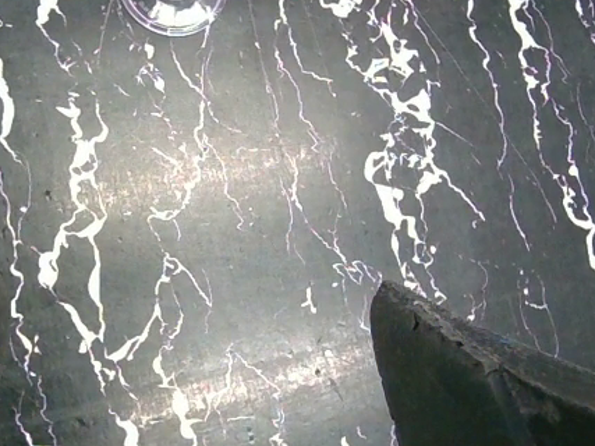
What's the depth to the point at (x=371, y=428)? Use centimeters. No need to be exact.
Approx. 39 cm
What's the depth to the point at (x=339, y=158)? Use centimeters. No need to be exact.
Approx. 40 cm
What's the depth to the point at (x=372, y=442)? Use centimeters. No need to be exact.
Approx. 39 cm
